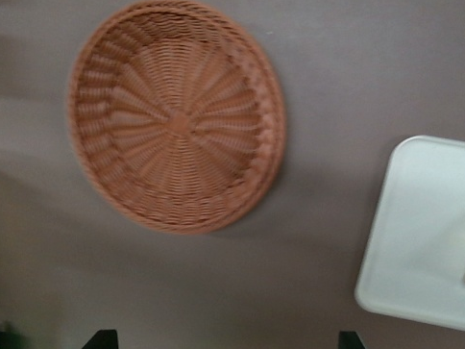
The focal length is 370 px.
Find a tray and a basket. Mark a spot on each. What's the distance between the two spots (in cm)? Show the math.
Tray: at (409, 260), depth ≈ 53.9 cm
Basket: at (178, 116), depth ≈ 51.1 cm
Offset across the image ≈ 38.5 cm
Depth offset = 53.9 - 51.1 = 2.8 cm
Distance = √(offset across the image² + depth offset²) = √(38.5² + 2.8²) = 38.6 cm
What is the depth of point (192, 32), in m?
0.461
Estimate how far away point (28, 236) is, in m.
0.628
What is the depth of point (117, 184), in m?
0.536
